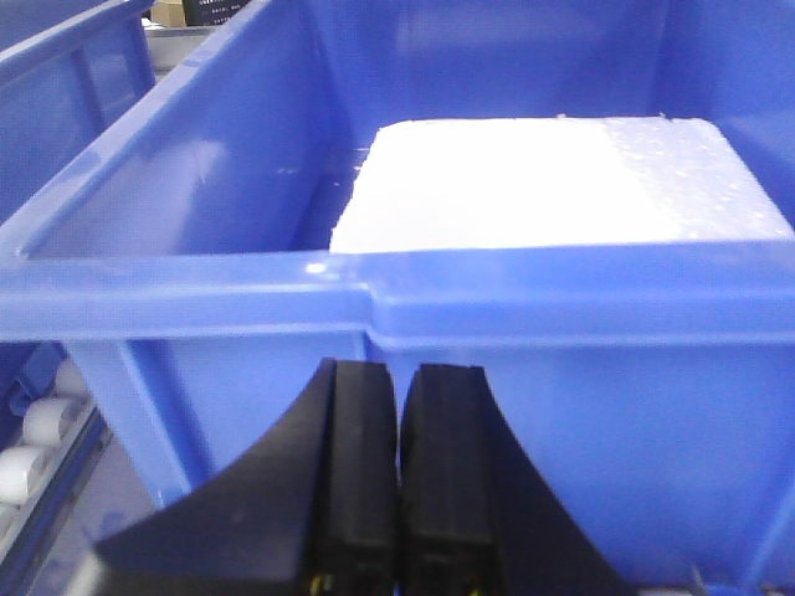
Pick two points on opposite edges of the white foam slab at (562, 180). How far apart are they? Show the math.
True span ≈ 24.7 cm
Endpoints: (353, 188), (752, 174)
Apparent span = √((752 - 353)² + (188 - 174)²) = 399 px
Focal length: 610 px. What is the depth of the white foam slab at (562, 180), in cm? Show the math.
Depth = focal length × true span / apparent span = 610 × 24.7 / 399 = 37.8 cm
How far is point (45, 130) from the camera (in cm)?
43.3
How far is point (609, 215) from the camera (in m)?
0.349
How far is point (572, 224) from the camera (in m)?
0.342
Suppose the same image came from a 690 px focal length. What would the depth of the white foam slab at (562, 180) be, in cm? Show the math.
Depth = focal length × true span / apparent span = 690 × 24.7 / 399 = 42.7 cm
